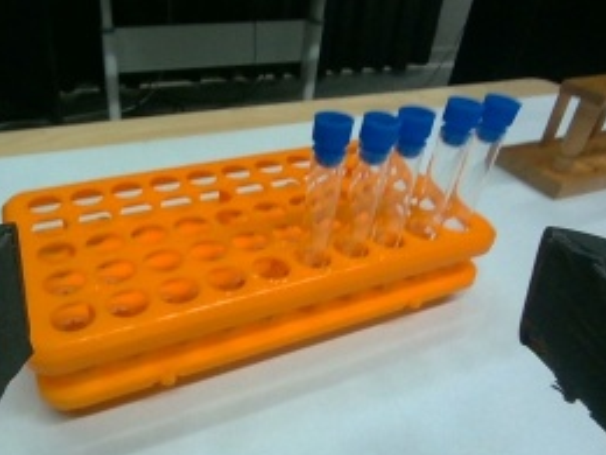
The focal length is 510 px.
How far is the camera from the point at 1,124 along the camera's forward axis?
1.73 m

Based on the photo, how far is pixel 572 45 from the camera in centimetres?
129.4

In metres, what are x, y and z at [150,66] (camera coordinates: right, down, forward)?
(-0.537, -0.567, 1.712)

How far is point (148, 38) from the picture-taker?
5.413 feet

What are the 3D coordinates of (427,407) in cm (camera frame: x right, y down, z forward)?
(5.6, 8.3, 24.4)

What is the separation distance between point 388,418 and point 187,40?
1.72 m

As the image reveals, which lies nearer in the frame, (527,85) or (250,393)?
(250,393)

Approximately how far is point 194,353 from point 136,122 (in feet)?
1.15

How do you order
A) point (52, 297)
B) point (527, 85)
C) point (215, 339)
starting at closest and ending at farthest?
point (52, 297) → point (215, 339) → point (527, 85)

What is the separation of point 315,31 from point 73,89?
3.475 feet

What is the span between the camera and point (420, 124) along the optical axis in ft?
0.75

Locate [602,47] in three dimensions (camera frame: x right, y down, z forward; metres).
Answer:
(0.654, -0.399, 1.226)

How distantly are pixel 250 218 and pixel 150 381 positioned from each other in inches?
3.90

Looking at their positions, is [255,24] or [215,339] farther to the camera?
[255,24]

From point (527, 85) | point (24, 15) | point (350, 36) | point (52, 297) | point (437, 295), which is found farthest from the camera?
point (350, 36)

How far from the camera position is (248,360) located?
0.815 ft

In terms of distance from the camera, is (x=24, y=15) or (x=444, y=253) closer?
(x=444, y=253)

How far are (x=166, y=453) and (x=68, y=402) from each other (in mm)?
45

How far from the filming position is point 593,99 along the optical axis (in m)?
0.39

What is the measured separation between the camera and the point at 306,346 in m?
0.26

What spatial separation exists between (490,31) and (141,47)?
3.555ft

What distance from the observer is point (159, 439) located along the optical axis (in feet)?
0.67

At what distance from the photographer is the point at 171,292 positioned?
0.706ft
